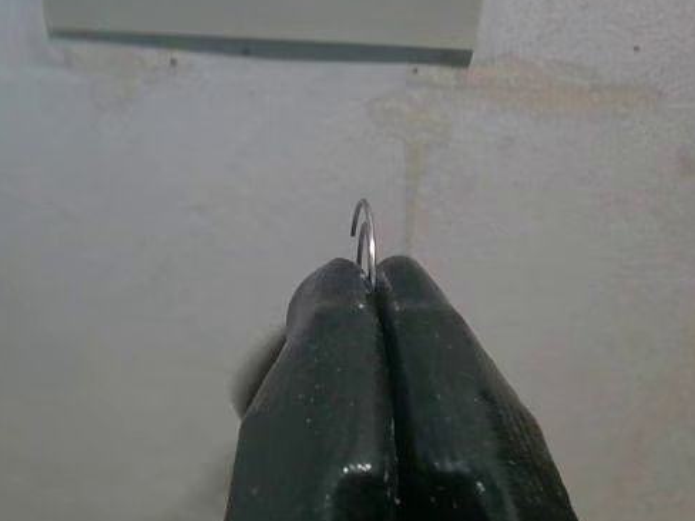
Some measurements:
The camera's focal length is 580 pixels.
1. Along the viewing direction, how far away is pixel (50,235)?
The camera is 46.8 centimeters from pixel (50,235).
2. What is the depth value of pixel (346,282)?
About 8.4 centimeters from the camera.
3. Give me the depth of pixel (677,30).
Depth: 37.0 centimeters.
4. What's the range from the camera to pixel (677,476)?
It's about 50.3 centimeters away.
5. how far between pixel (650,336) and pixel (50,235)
Straight line: 48.7 centimeters.
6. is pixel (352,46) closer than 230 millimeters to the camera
no
